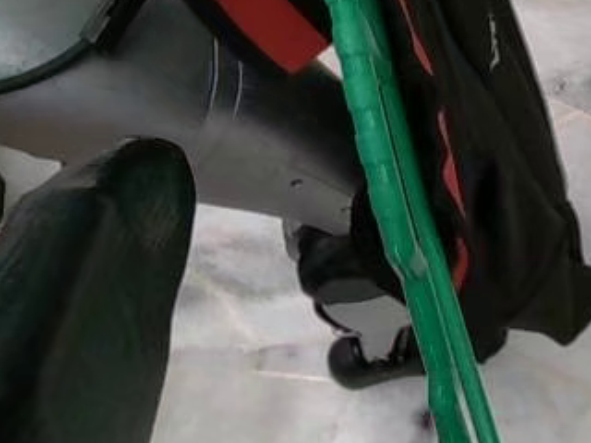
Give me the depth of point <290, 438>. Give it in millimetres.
792
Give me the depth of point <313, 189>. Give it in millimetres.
351
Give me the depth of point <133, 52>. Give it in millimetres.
277
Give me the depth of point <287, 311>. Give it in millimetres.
853
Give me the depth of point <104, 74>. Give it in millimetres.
272
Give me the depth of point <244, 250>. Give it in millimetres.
904
